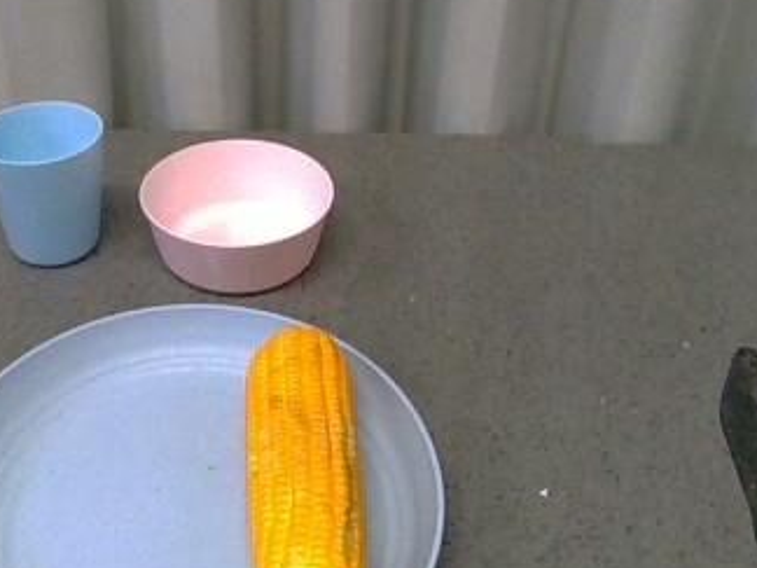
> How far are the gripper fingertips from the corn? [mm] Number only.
293
